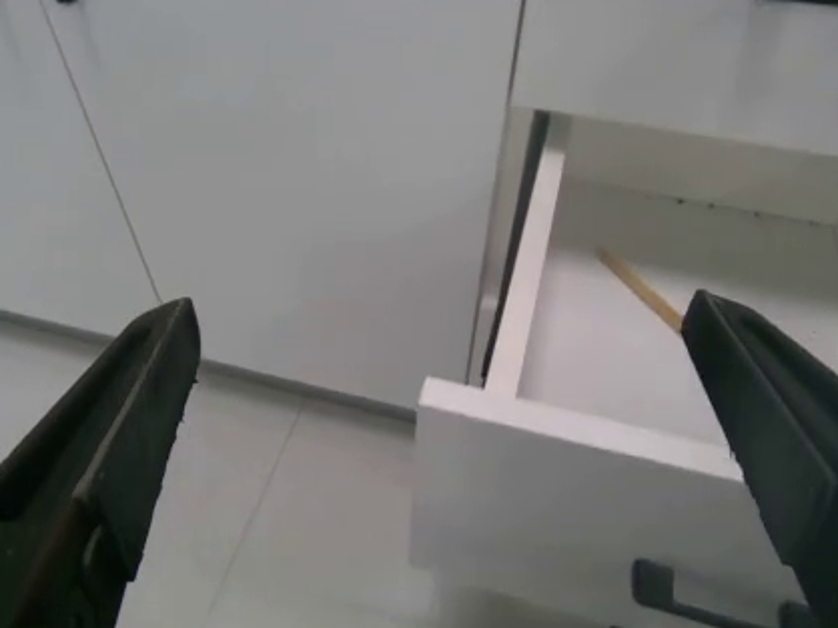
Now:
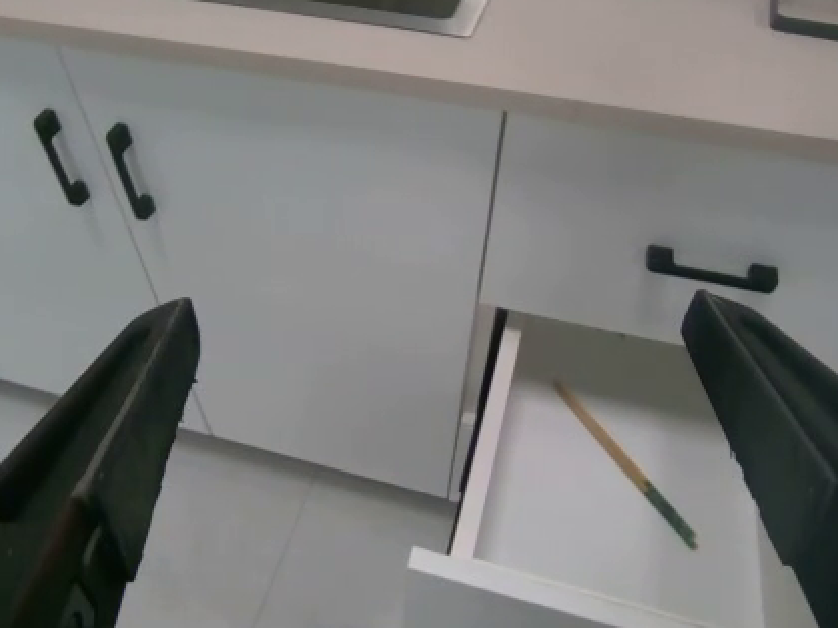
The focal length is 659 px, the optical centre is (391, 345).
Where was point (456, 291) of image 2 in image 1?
[479, 87]
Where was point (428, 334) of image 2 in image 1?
[441, 164]
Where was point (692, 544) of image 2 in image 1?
hidden
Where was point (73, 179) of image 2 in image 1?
out of view
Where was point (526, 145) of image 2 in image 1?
out of view
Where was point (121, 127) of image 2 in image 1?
out of view
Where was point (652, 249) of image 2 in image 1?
out of view
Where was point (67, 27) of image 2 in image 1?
out of view
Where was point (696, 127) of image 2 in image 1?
out of view
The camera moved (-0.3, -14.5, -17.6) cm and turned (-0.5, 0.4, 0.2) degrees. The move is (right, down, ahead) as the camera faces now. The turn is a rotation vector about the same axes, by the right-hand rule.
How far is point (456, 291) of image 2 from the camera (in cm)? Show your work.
In image 1: (479, 87)
Lens distortion: small
Corrected for the turn = (479, 87) rotated by (0.5, -0.4, -0.2) degrees = (474, 80)
Shift in y = 80 − 291 = -211 px
Pixels from centre = 80 − 345 = -265 px
Depth = (focal length × move down − pixels from centre × move ahead) ÷ shift = (659 × (-14.5) − (-265) × (-17.6)) ÷ (-211) = (-9555.5 − 4664) ÷ (-211) = -14219.5 ÷ (-211) = 67.4 cm
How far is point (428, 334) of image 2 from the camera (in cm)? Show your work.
In image 1: (441, 164)
Lens distortion: small
Corrected for the turn = (441, 164) rotated by (0.5, -0.4, -0.2) degrees = (436, 158)
Shift in y = 158 − 334 = -176 px
Pixels from centre = 158 − 345 = -187 px
Depth = (focal length × move down − pixels from centre × move ahead) ÷ shift = (659 × (-14.5) − (-187) × (-17.6)) ÷ (-176) = (-9555.5 − 3291.2) ÷ (-176) = -12846.7 ÷ (-176) = 73.0 cm
